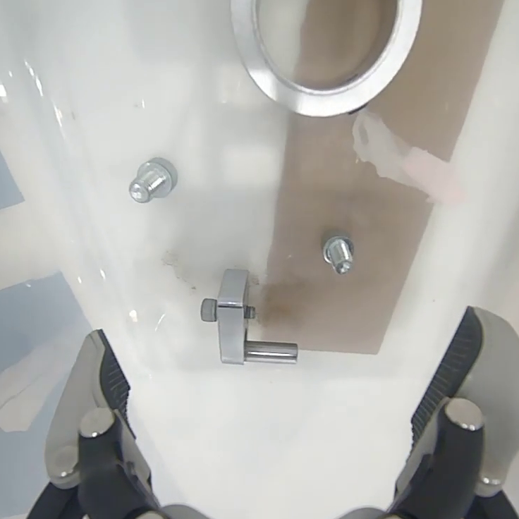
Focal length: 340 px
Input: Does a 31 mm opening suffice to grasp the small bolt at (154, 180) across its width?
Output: yes
